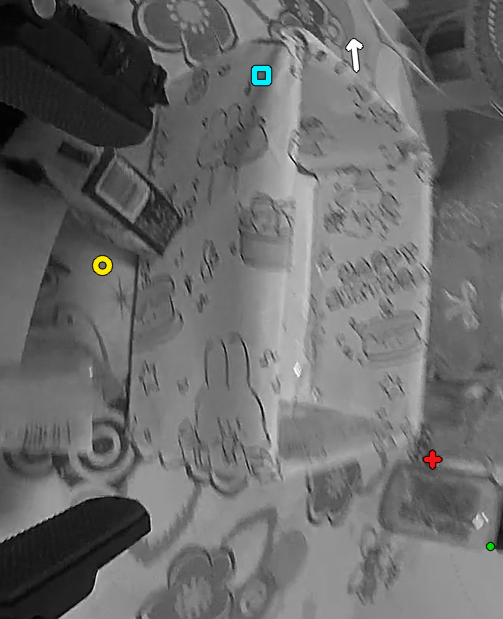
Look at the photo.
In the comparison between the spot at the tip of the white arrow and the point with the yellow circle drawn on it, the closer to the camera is the point with the yellow circle drawn on it.
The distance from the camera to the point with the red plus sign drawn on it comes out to 22.2 inches.
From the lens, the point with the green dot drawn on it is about 15.8 inches away.
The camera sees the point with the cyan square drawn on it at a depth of 7.7 inches.
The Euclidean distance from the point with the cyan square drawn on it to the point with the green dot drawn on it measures 17.9 inches.
